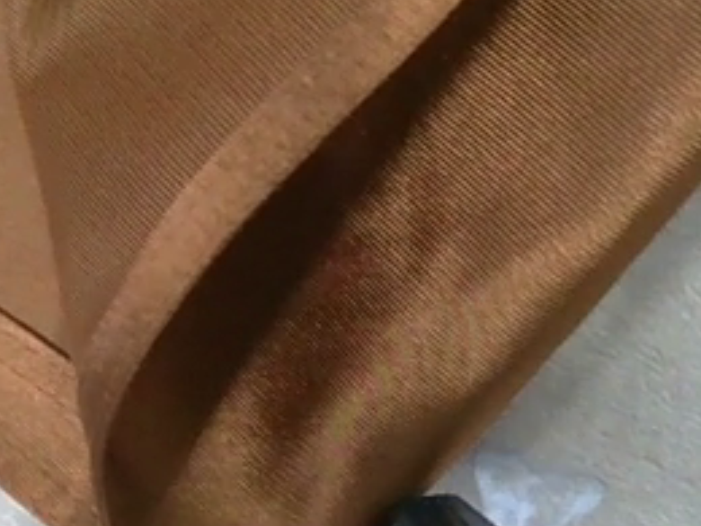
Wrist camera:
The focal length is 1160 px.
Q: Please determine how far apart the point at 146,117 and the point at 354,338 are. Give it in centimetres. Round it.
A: 4 cm
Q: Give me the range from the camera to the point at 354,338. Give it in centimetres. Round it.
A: 14 cm
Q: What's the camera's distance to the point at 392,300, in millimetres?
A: 134 mm
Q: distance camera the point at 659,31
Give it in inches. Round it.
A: 5 in
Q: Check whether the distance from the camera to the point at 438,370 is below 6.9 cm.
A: no
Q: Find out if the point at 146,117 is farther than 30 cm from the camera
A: no
